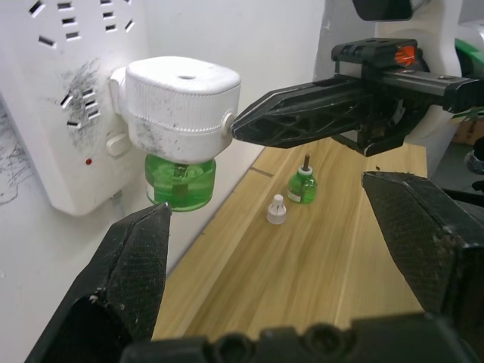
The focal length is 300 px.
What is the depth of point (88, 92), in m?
0.15
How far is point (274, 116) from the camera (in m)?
0.14
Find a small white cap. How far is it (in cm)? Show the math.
Position in the image: (277, 209)
Edges: (276, 194), (276, 224)
Apparent size = 224 - 194 = 30 px
Actual size ≈ 4.0 cm
Distance = focal length · actual size / apparent size = 300 · 4.0 / 30 = 40.0 cm
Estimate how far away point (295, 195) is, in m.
0.45
